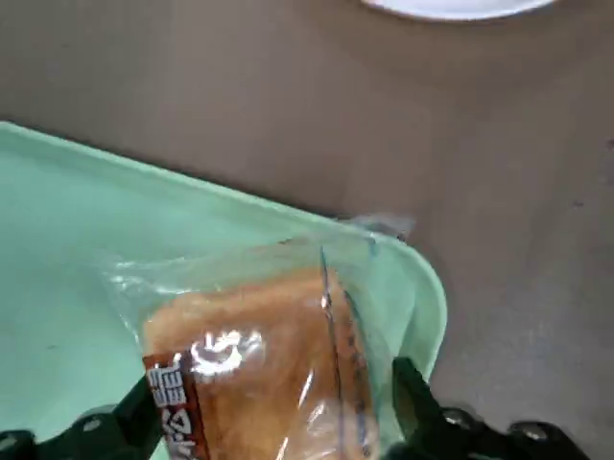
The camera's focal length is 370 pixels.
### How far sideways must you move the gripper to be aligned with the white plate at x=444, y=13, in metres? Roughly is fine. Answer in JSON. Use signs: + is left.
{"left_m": -0.06}

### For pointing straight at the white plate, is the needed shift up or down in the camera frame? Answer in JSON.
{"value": "up"}

